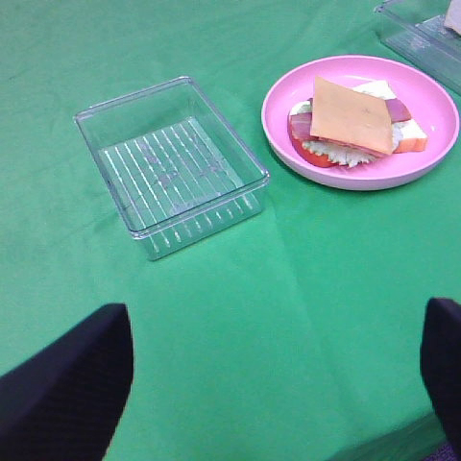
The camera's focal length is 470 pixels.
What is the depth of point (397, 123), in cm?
50.5
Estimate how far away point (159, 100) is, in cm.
53.3
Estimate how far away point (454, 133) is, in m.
0.49
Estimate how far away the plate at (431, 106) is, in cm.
49.6
